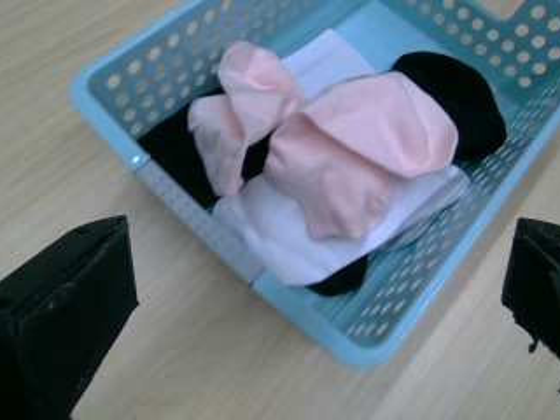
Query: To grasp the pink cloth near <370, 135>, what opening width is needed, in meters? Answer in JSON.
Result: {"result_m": 0.077}
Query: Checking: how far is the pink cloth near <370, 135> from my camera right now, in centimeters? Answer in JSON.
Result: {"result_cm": 23.2}
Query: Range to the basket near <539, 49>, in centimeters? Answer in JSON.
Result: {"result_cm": 29.2}
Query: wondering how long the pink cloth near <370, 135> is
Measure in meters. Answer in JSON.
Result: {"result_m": 0.113}
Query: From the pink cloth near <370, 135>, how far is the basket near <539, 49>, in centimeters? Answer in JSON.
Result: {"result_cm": 17.6}
